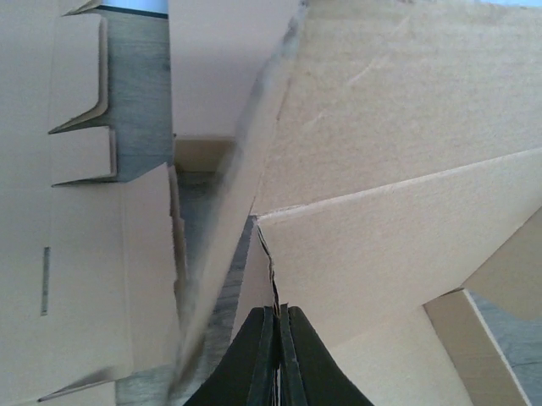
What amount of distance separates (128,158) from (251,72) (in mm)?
166

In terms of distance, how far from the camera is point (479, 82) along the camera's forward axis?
10.3 centimetres

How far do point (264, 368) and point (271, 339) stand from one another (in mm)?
12

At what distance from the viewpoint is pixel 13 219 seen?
0.29m

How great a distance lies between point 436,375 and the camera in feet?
1.10

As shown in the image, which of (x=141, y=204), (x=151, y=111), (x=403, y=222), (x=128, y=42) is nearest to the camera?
(x=403, y=222)

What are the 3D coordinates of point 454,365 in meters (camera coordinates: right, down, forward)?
(0.190, 0.169, 0.347)

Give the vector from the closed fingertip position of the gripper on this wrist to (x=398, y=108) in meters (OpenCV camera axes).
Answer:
(0.036, -0.063, 0.003)

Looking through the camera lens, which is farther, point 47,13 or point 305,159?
point 47,13

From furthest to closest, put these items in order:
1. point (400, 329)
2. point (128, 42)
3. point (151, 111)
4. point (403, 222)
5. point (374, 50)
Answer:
point (128, 42) → point (151, 111) → point (400, 329) → point (403, 222) → point (374, 50)

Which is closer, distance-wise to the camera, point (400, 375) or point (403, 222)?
point (403, 222)

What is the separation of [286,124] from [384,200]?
0.209ft

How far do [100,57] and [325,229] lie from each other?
368 mm

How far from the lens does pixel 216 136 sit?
325 mm

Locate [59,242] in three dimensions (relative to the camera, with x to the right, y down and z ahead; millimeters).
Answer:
(-194, 33, 297)

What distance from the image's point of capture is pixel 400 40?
80 millimetres

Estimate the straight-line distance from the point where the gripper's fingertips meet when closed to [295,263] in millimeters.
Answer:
46

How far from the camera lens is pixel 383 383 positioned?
315mm

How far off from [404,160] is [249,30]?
359 mm

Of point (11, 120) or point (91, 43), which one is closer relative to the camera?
point (11, 120)

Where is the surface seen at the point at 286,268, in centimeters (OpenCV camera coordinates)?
(0.5, 2.6, 13.8)

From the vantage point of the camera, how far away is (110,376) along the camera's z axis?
10.35 inches

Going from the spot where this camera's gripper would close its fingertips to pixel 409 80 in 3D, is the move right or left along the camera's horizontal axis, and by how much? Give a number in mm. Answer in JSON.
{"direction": "right", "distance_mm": 37}

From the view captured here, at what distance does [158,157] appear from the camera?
0.36 metres

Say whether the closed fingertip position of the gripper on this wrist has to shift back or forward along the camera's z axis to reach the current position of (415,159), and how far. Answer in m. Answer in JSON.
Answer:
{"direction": "forward", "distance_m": 0.026}

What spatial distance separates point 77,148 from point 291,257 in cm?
29.1

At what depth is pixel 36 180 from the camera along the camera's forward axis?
314mm
